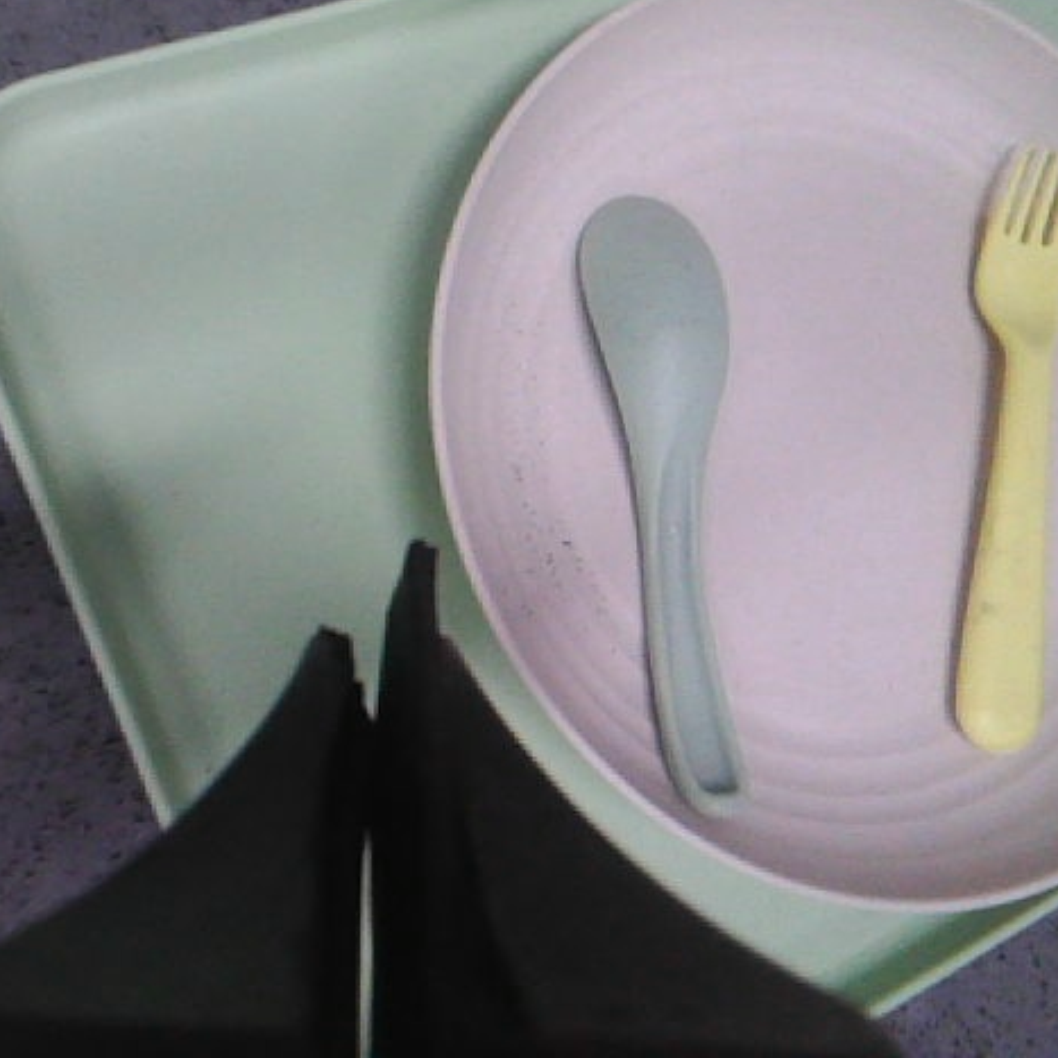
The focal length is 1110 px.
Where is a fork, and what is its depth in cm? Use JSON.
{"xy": [1022, 254], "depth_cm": 30.5}
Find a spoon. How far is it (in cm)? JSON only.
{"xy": [646, 266], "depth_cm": 26.6}
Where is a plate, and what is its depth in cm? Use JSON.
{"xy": [828, 116], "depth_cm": 29.9}
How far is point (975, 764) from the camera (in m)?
0.28
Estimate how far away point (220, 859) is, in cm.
7.5
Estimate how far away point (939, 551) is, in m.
0.29
